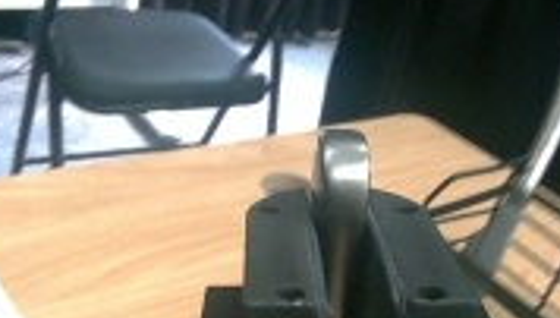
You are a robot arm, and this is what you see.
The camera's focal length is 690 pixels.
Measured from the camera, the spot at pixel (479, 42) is 163.0cm away.
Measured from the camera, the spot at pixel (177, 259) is 45.3cm away.
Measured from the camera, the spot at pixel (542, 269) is 53.0cm away.
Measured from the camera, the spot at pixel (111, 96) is 107.8cm away.
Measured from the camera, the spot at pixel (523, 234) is 57.8cm away.
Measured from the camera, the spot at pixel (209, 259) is 46.0cm away.
